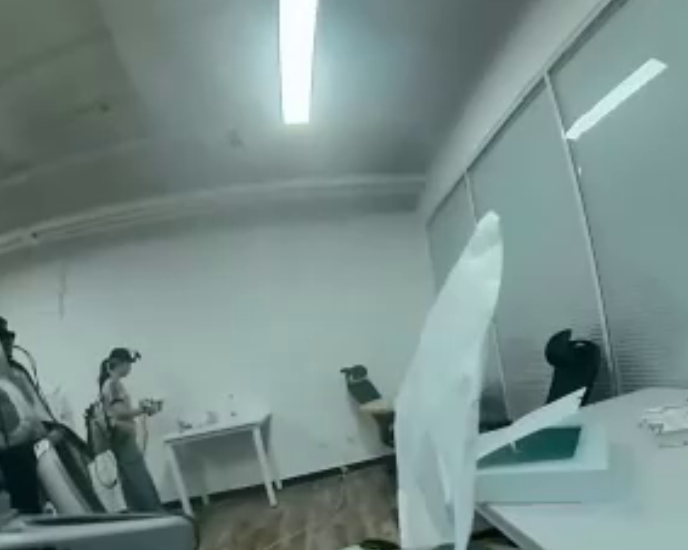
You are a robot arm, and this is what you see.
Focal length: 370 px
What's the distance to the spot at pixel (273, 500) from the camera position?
Looking through the camera, the spot at pixel (273, 500) is about 276.8 cm away.
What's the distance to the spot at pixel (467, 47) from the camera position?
Looking through the camera, the spot at pixel (467, 47) is about 241.3 cm away.
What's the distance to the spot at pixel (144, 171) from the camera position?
Looking through the camera, the spot at pixel (144, 171) is about 341.1 cm away.
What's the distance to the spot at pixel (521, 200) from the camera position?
Looking through the camera, the spot at pixel (521, 200) is about 202.9 cm away.
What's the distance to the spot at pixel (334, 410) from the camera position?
Looking through the camera, the spot at pixel (334, 410) is about 343.1 cm away.
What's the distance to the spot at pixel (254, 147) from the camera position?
Looking through the camera, the spot at pixel (254, 147) is about 341.3 cm away.
